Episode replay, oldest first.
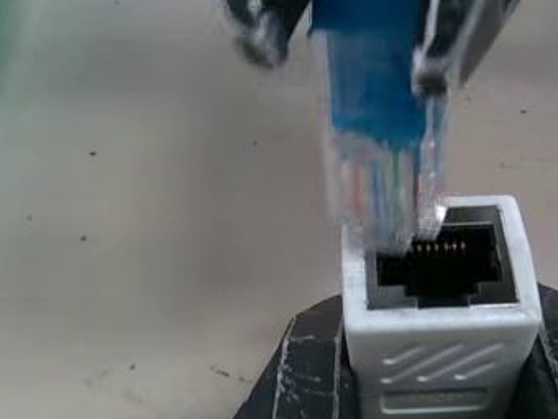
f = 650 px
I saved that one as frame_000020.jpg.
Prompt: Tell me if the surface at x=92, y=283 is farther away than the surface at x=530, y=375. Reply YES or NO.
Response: YES

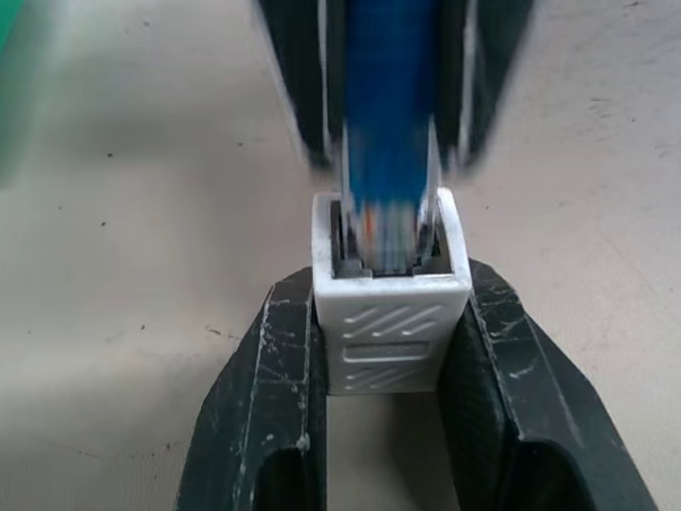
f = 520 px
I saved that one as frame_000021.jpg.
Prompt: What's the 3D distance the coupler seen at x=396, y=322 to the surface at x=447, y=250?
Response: About 1.2 cm, straight-line.

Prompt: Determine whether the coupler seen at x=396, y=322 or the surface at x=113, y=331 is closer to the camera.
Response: The coupler seen at x=396, y=322, by the look of it.

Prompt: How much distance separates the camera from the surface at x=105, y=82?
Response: I'd estimate 14.0 cm.

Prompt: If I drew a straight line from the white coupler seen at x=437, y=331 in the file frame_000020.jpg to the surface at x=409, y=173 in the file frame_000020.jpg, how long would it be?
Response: Roughly 1.7 cm.

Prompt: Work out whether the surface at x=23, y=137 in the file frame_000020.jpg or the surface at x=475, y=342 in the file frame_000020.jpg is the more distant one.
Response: Probably the surface at x=23, y=137 in the file frame_000020.jpg.

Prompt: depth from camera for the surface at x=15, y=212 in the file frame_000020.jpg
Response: 12.5 cm from the camera.

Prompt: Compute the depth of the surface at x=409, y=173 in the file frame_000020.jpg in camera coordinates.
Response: It's about 6.1 cm away.

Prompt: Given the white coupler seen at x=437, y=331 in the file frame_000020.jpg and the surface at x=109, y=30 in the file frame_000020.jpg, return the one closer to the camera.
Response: Pretty sure it's the white coupler seen at x=437, y=331 in the file frame_000020.jpg.

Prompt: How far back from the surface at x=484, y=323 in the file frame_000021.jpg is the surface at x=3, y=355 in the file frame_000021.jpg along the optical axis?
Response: I'd say 2.3 cm.

